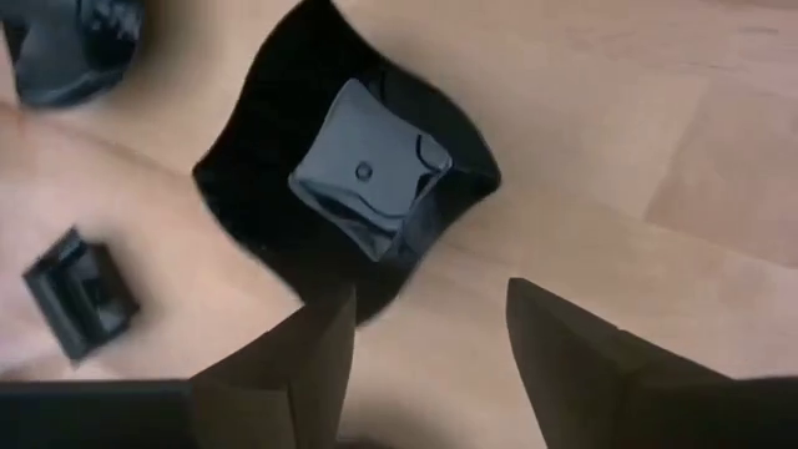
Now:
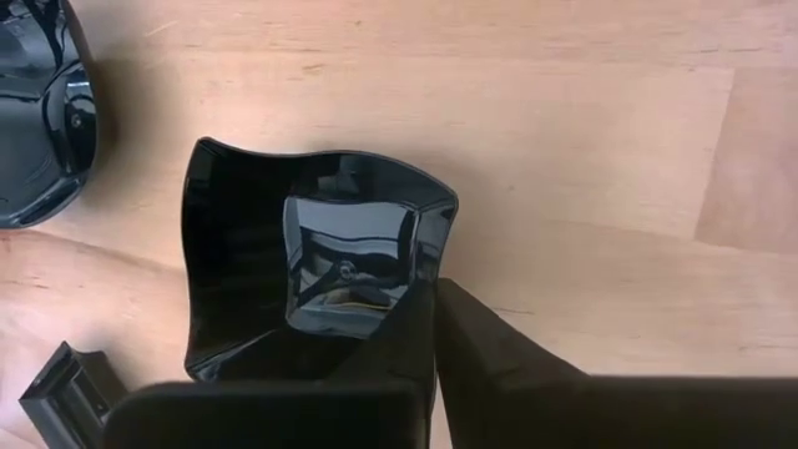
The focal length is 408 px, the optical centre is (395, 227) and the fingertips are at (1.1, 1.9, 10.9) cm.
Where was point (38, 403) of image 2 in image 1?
[37, 282]
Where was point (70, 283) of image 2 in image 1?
[83, 176]
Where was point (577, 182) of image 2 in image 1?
[573, 153]
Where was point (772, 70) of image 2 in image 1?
[735, 87]
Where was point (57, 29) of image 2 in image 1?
out of view
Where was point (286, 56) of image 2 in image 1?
out of view
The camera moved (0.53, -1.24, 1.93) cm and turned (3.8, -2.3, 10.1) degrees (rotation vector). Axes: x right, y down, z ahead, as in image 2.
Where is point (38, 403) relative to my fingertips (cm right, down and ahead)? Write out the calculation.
Same point in image 1: (37, 282)
Lens distortion: small
With the camera's turn undone = (37, 282) rotated by (-3.8, 2.3, -10.1) degrees = (77, 367)
Disparity in x = 77 − 38 = 39 px
Pixels from centre = 77 − 395 = -318 px
Depth = (focal length × move right − pixels from centre × move ahead) / disparity = (408 × 0.53 − (-318) × 1.93) / 39 = (216.24 − (-613.74)) / 39 = 829.98 / 39 = 21.3 cm
Right of the camera ≈ -18.9 cm
Down from the camera ≈ 9.3 cm
Offset = (right, down, depth) − fingertips = (-18.9, 9.3, 21.3) − (1.1, 1.9, 10.9) = (-20.0, 7.4, 10.4) cm
Would the fingertips close on that exact spot? no
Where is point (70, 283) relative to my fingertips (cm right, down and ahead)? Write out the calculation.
Same point in image 1: (83, 176)
Lens distortion: small
With the camera's turn undone = (83, 176) rotated by (-3.8, 2.3, -10.1) degrees = (107, 256)
Disparity in x = 107 − 70 = 37 px
Pixels from centre = 107 − 395 = -288 px
Depth = (focal length × move right − pixels from centre × move ahead) / disparity = (408 × 0.53 − (-288) × 1.93) / 37 = (216.24 − (-555.84)) / 37 = 772.08 / 37 = 20.9 cm
Right of the camera ≈ -16.9 cm
Down from the camera ≈ 2.9 cm
Offset = (right, down, depth) − fingertips = (-16.9, 2.9, 20.9) − (1.1, 1.9, 10.9) = (-18.0, 1.0, 10.0) cm
Would the fingertips close on that exact spot? no
